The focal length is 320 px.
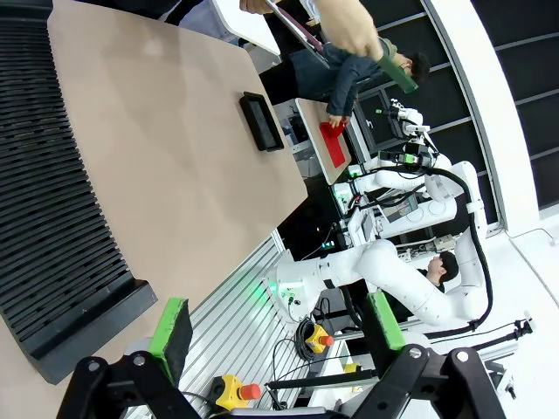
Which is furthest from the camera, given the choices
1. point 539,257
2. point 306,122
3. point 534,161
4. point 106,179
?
point 534,161

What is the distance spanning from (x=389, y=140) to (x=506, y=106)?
1.948 meters

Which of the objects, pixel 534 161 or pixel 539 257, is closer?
pixel 539 257

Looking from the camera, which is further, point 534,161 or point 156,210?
point 534,161

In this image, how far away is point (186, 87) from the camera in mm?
650

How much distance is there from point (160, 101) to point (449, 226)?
16.826ft

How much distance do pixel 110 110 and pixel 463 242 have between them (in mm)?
1003

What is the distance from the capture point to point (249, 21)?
1.238m

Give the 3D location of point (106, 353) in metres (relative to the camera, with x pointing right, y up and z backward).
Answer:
(-0.208, -0.167, -0.316)

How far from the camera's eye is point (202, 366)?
643 millimetres

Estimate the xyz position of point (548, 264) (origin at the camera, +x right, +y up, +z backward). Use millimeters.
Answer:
(3261, -612, -2777)

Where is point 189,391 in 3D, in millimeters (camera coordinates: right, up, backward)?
(-190, -378, -583)

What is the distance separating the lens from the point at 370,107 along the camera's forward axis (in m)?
4.497

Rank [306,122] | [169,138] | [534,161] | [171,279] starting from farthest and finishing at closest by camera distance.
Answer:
[534,161]
[306,122]
[169,138]
[171,279]

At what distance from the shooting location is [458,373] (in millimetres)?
86

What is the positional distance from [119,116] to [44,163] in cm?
18.7

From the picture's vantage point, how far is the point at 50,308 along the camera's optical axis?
0.836 ft

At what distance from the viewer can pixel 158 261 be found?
450 mm

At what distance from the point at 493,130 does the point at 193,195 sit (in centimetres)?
474.5

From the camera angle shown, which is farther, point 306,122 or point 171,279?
point 306,122

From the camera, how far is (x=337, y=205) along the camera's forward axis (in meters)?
2.054

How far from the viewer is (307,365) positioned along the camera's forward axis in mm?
1033

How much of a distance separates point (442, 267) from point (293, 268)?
6.270 feet
